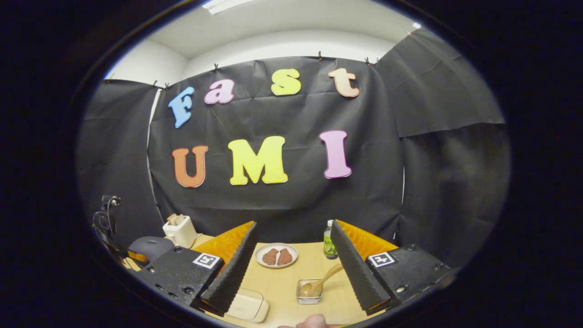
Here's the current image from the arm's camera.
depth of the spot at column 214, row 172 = 824 millimetres
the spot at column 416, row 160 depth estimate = 638 millimetres
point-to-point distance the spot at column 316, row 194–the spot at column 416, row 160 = 681 millimetres
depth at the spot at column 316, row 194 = 823 millimetres
